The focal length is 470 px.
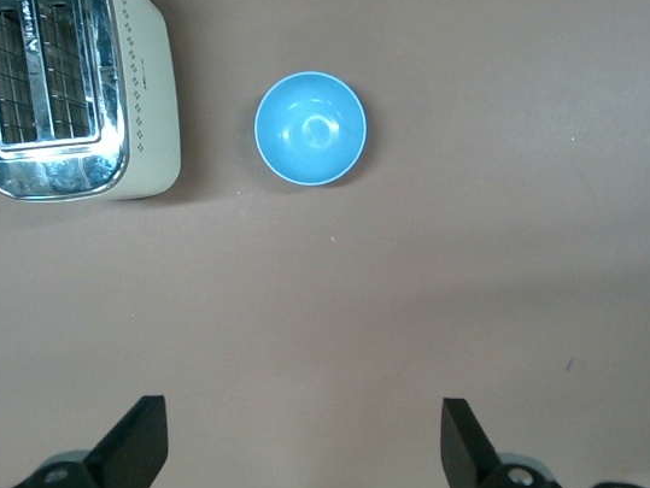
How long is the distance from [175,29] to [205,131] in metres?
0.136

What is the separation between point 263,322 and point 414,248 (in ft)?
0.756

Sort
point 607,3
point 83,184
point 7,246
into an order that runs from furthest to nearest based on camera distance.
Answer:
1. point 7,246
2. point 607,3
3. point 83,184

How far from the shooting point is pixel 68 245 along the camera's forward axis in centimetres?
64.5

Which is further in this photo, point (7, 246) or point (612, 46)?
point (7, 246)

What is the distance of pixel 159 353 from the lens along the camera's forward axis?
0.658 m

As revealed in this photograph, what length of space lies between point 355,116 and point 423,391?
38.6 centimetres

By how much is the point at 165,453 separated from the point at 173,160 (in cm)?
48.1

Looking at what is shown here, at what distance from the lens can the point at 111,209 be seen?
638 mm

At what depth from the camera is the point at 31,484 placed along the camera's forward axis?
10.4cm

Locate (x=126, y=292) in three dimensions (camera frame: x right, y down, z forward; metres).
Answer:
(-0.276, 0.067, 0.650)

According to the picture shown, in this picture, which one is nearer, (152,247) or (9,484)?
(152,247)

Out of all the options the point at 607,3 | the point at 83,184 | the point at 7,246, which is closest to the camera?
the point at 83,184

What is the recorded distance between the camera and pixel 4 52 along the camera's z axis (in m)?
0.467

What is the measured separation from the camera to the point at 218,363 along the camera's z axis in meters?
0.657

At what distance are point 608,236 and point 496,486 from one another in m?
0.627

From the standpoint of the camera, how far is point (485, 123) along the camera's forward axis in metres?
0.610

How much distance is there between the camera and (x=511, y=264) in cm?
62.8

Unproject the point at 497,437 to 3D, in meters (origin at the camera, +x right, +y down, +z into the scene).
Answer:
(0.246, 0.277, 0.656)

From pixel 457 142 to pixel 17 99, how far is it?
1.655ft

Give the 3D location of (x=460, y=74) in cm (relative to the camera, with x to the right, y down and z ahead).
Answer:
(17.6, -22.1, 60.4)

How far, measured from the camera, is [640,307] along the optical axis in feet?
2.064
